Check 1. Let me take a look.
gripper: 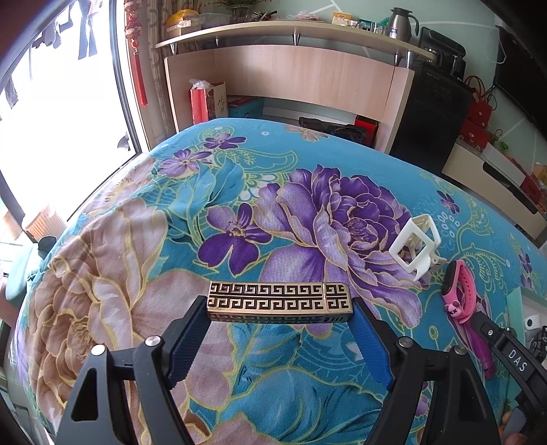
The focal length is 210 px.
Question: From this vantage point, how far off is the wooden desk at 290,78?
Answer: ~101.6 cm

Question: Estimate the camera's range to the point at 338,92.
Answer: ~98.9 cm

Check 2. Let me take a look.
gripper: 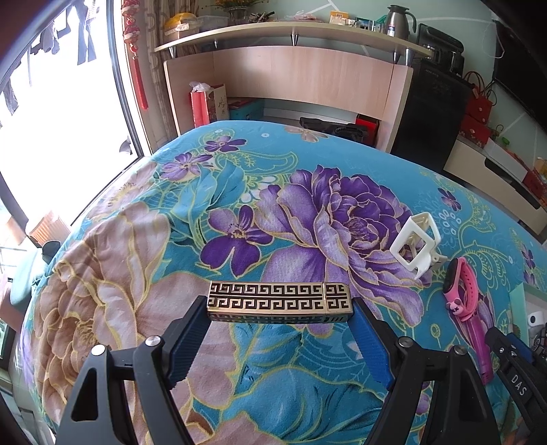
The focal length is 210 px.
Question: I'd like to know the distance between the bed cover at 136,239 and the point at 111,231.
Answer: ~3.9 cm

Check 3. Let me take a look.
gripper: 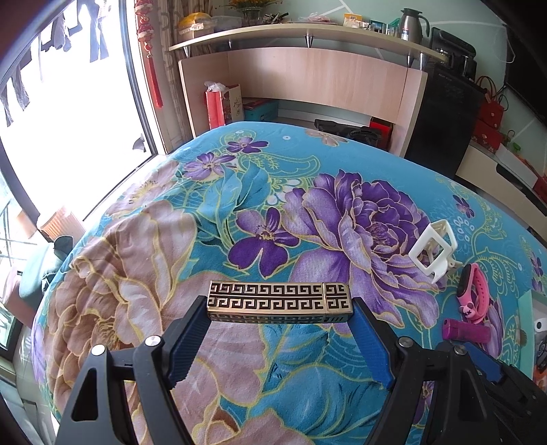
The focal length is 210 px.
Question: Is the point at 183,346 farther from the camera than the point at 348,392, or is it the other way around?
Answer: The point at 348,392

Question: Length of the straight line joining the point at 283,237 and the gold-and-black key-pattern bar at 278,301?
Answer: ~9.6 cm

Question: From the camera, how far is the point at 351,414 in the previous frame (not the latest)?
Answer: ~10.0 cm

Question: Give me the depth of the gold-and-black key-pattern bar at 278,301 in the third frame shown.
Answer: ~10.6 cm

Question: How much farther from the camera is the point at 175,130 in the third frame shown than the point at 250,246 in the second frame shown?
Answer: 94.7 cm

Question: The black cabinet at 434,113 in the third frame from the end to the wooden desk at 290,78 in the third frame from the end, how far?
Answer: ~86.4 cm

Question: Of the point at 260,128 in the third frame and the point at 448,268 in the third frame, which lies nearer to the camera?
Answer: The point at 448,268 in the third frame

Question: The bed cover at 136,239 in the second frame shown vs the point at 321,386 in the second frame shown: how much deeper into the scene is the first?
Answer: ~5.7 cm

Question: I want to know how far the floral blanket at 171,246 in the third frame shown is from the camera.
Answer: ~18.0 cm

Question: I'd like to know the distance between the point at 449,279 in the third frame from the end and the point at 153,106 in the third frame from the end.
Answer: ~147.9 cm

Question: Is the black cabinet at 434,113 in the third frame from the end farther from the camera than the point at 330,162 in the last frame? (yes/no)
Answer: Yes

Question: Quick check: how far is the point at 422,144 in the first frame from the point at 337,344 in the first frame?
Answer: ~121.3 cm

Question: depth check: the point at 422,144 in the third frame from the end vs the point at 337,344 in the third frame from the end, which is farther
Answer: The point at 422,144 in the third frame from the end

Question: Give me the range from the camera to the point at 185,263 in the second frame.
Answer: ~16.9 cm

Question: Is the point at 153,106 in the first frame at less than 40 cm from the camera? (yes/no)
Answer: No

